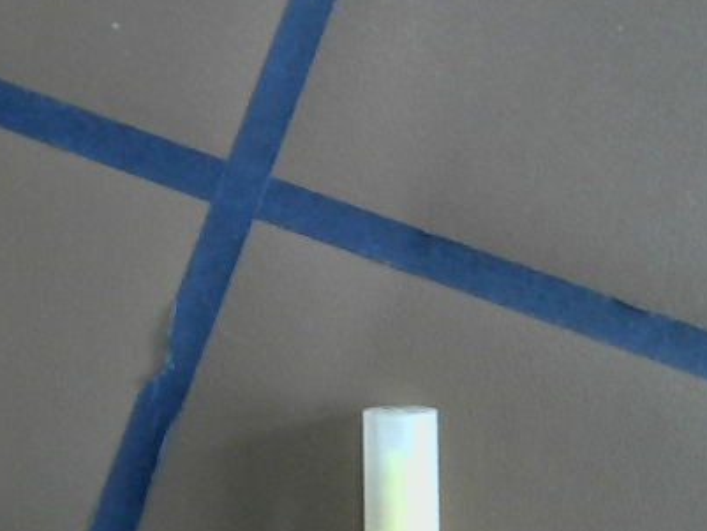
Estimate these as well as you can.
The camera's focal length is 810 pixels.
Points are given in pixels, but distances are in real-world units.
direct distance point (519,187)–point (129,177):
8.7 cm
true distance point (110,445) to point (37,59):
8.8 cm
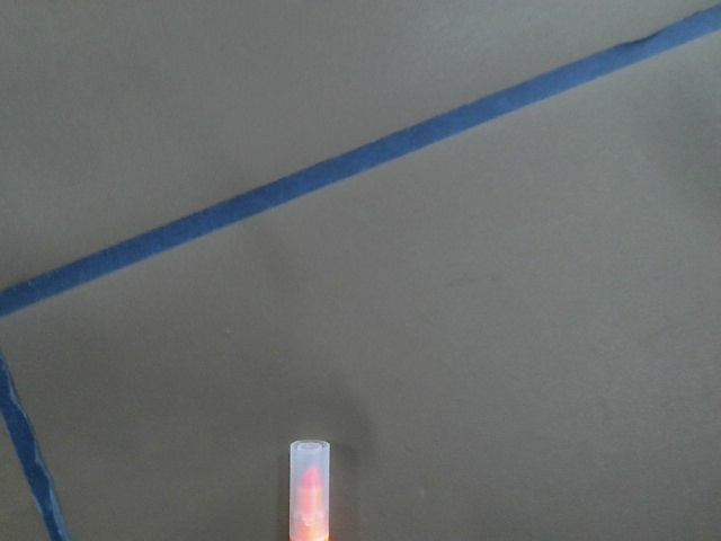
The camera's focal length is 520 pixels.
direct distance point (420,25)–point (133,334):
17.6 cm
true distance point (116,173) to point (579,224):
19.4 cm
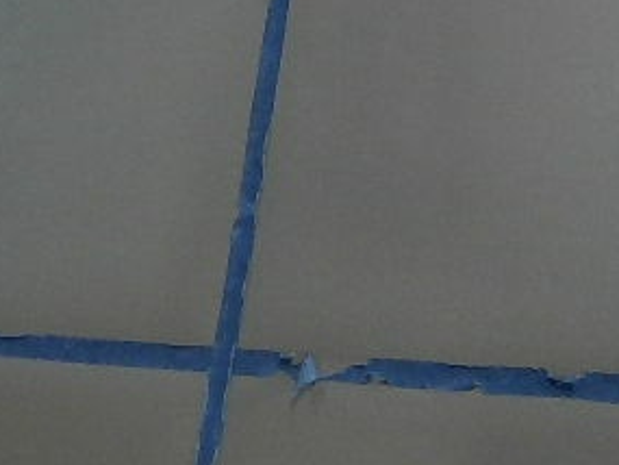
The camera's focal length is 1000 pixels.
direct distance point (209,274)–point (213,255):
0.8 cm
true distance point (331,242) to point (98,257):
10.2 cm
